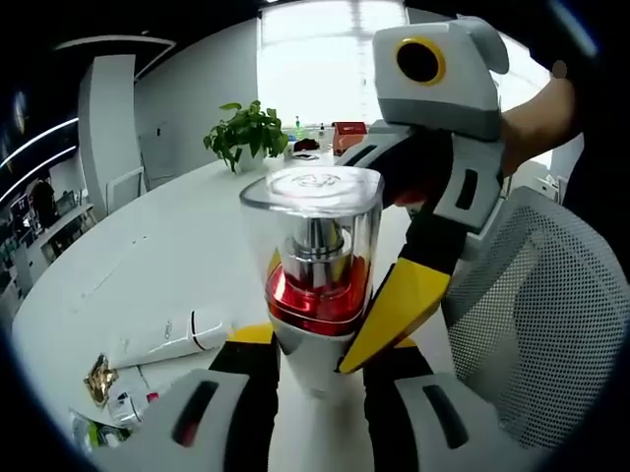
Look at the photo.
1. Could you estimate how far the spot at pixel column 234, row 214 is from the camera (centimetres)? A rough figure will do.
46 cm
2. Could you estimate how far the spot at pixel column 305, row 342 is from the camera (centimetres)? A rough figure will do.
8 cm
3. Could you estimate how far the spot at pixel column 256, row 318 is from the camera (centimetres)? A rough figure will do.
21 cm
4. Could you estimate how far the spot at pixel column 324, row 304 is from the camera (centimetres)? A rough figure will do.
7 cm
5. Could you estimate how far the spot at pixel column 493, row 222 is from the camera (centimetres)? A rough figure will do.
6 cm
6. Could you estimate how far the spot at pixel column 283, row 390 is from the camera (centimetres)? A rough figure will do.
14 cm
